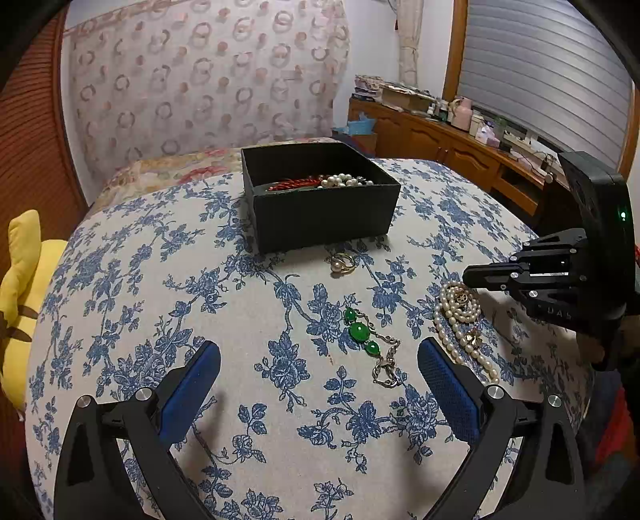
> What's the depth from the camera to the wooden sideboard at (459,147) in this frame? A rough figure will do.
~1141 millimetres.
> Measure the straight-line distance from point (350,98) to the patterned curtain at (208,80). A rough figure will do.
~1264 millimetres.
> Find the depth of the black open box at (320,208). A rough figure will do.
~189 millimetres.
